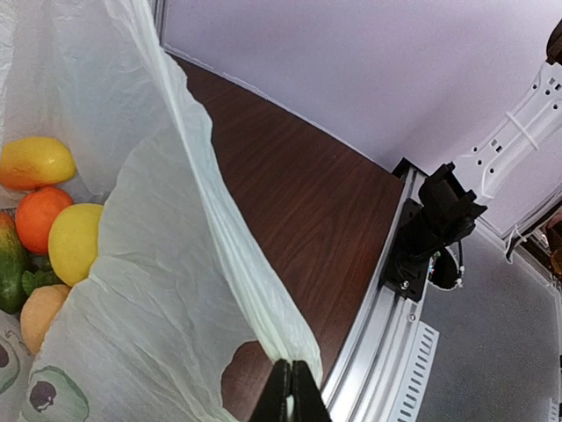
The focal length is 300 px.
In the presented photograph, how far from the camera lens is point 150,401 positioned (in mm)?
155

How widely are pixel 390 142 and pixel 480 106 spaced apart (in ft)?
0.664

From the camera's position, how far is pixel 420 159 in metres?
0.565

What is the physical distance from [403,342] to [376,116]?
423 mm

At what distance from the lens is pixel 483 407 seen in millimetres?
301

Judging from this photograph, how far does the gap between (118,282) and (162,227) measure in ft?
0.168

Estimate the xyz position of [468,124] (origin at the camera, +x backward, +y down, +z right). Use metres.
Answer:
(-0.467, -0.179, 0.338)

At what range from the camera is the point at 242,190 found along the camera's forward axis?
1.346 ft

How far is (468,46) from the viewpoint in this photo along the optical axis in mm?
381

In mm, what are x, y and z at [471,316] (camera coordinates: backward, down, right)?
(-393, 154, 291)

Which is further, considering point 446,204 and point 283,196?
point 283,196

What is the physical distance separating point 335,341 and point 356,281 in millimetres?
90

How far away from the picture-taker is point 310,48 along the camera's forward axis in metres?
0.522

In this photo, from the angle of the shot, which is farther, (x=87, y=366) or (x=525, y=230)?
(x=525, y=230)

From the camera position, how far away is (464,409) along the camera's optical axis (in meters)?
0.296

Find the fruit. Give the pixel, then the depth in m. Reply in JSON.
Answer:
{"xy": [63, 229], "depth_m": 0.190}

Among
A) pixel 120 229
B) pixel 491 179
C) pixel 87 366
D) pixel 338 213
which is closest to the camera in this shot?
pixel 87 366

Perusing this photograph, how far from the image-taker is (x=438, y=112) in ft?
1.586
